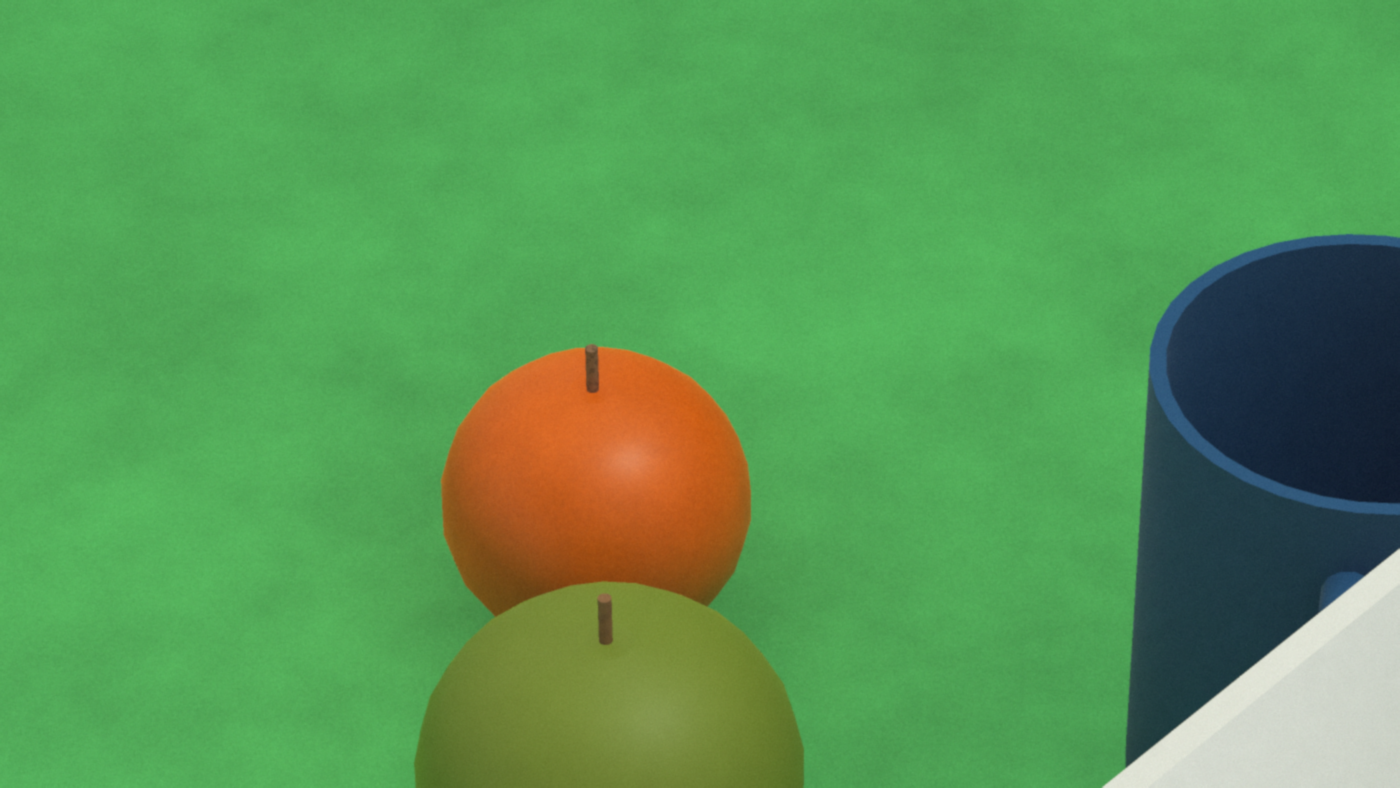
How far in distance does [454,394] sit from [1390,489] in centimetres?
20.6

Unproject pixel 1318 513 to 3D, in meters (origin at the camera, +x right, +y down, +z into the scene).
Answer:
(0.108, 0.021, 0.861)

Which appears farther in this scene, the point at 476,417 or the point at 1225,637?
the point at 476,417

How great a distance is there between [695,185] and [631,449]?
164 millimetres

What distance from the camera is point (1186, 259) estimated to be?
1.075 meters

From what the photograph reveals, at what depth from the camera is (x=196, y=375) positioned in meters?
1.047

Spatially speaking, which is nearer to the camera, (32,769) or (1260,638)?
(1260,638)

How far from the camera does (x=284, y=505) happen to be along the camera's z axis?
39.91 inches

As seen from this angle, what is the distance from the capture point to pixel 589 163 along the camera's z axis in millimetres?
1104

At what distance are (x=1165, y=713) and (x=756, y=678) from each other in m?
0.082

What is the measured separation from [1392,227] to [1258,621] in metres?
0.221

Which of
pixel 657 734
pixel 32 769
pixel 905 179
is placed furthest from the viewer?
pixel 905 179

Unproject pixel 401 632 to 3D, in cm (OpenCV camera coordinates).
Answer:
(-6.0, 4.8, 98.3)

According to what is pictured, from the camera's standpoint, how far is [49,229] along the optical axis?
1087mm

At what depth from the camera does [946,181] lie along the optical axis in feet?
3.600

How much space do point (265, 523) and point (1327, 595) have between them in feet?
0.812

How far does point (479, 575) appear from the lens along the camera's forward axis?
956 mm

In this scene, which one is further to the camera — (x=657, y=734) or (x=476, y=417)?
(x=476, y=417)

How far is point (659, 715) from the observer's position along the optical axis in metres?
0.873

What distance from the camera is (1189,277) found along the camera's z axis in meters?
1.070

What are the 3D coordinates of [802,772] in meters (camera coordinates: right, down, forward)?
(0.019, 0.069, 0.900)

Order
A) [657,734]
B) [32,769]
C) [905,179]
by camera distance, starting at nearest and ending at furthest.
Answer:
[657,734] → [32,769] → [905,179]

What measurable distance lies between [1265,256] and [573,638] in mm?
149
